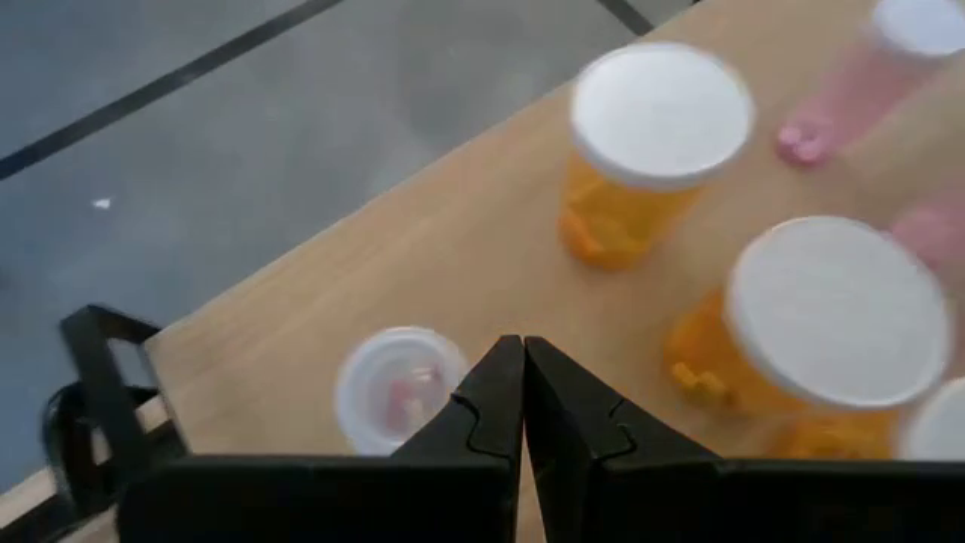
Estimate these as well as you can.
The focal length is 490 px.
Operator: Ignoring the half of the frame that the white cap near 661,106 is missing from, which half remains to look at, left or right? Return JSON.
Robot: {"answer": "right"}
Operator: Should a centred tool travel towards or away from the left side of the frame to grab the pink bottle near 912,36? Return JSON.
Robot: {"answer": "away from"}
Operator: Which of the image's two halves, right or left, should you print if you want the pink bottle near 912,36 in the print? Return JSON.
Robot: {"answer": "right"}
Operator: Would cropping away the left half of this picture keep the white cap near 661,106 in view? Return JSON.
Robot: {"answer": "yes"}
